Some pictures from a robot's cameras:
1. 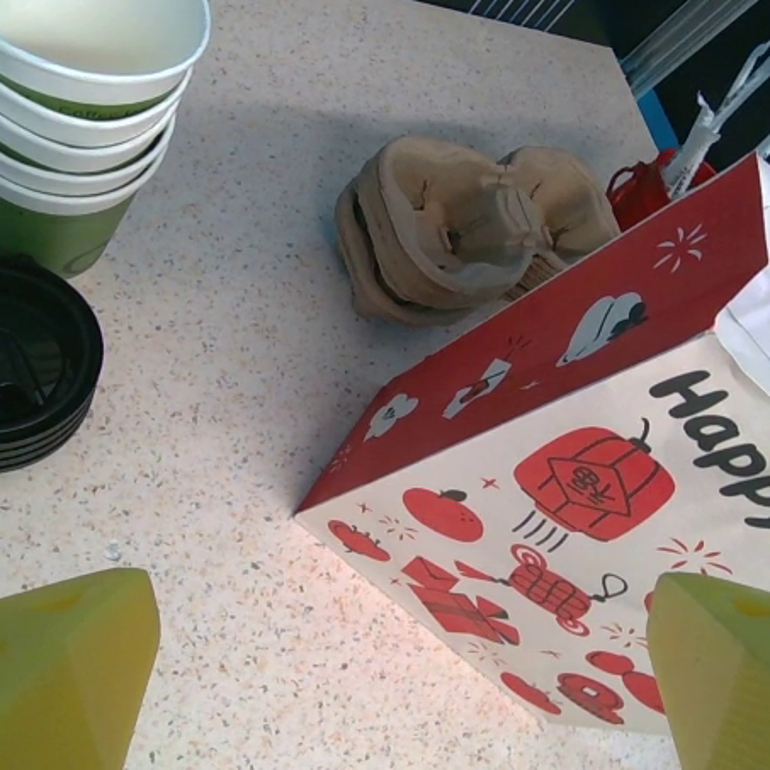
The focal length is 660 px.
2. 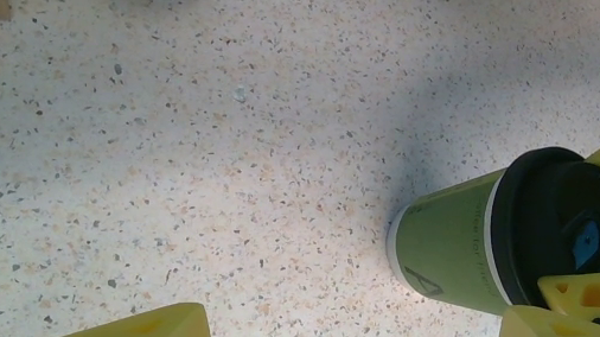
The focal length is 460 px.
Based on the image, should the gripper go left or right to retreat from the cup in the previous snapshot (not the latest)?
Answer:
right
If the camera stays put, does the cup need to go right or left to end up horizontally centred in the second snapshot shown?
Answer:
left
